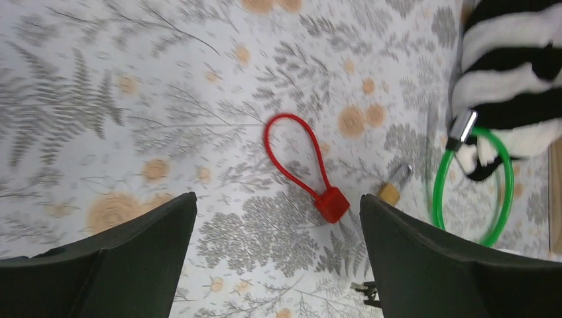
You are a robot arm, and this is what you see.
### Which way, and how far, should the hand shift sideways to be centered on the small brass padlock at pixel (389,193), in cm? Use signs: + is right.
14.4

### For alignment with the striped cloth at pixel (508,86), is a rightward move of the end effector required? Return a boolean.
True

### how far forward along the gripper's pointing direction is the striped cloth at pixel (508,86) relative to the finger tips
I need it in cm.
27.0

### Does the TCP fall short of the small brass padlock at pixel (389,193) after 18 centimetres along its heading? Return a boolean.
False

